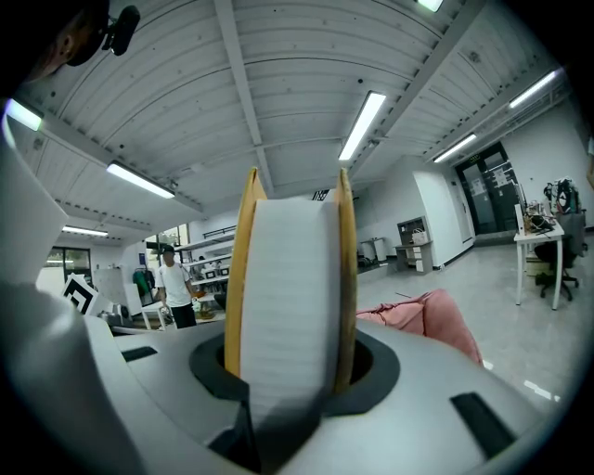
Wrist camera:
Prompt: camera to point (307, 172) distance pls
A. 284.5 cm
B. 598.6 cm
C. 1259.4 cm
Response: A.

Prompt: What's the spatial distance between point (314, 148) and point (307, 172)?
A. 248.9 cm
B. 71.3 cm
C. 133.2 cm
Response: B.

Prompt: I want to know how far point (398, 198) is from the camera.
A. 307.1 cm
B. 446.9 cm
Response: A.

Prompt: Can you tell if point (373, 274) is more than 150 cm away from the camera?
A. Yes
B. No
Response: A.

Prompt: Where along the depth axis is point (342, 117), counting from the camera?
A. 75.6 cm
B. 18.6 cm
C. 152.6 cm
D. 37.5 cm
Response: C.

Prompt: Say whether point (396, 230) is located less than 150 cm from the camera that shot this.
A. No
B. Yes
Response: A.

